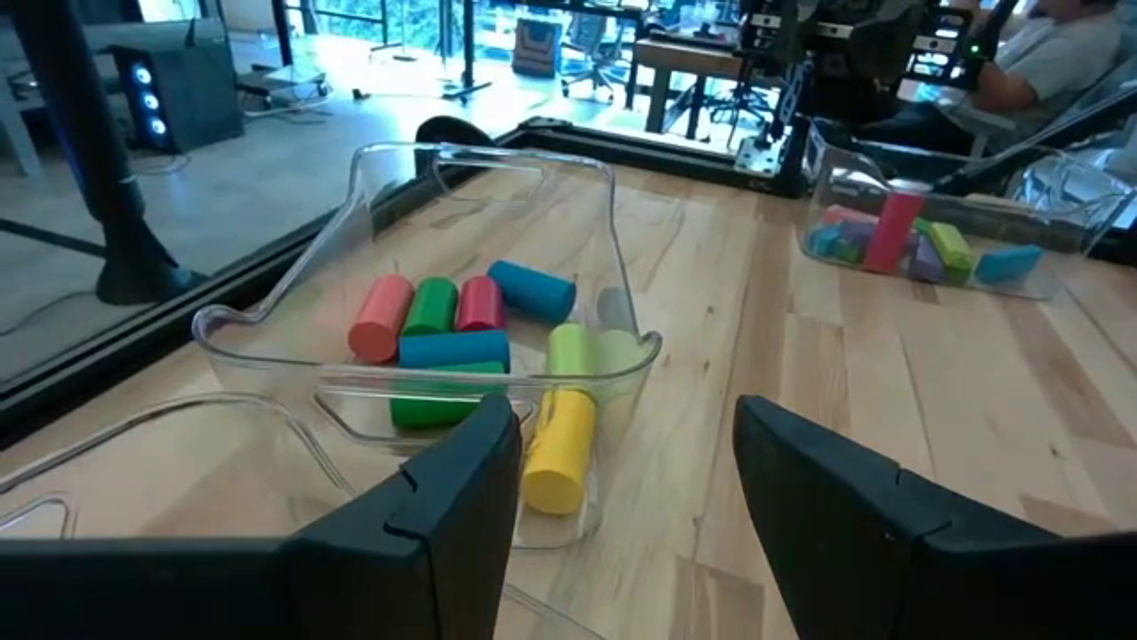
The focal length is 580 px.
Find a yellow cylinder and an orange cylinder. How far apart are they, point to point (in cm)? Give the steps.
Yellow cylinder: pixel (555, 472), depth ~ 26.4 cm
Orange cylinder: pixel (373, 336), depth ~ 34.6 cm
Offset across the image ~ 12.7 cm
Depth offset = 34.6 - 26.4 = 8.2 cm
Total distance = sqrt(offset across the image**2 + depth offset**2) = sqrt(12.7**2 + 8.2**2) = 15.1 cm
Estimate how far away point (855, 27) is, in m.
0.453
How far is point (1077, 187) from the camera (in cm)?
55.5
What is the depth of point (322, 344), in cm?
37.7
